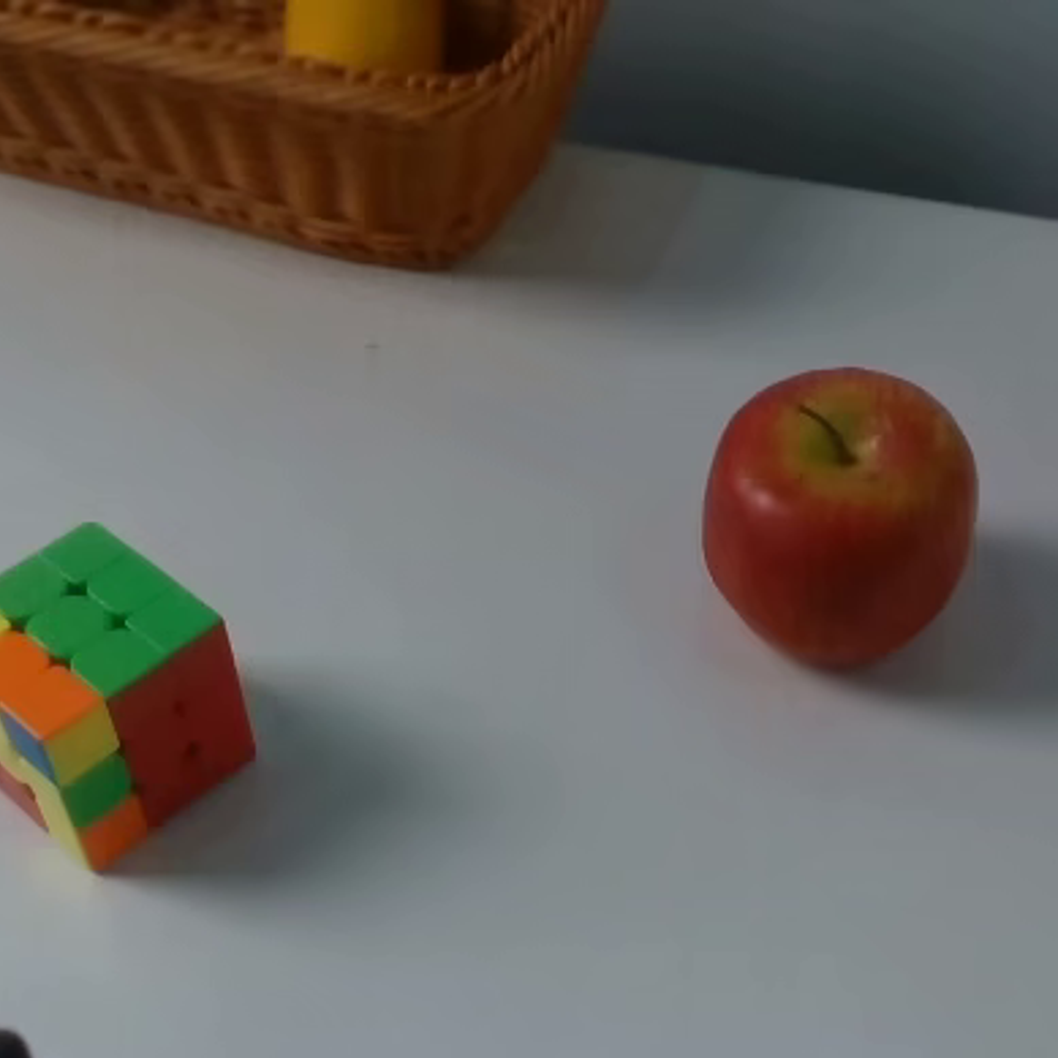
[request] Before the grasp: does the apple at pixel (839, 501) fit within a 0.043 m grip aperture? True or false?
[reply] false
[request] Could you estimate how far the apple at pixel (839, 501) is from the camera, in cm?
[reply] 44.6 cm
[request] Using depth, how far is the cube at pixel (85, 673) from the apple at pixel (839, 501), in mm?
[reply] 199 mm
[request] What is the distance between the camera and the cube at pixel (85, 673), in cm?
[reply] 40.9 cm
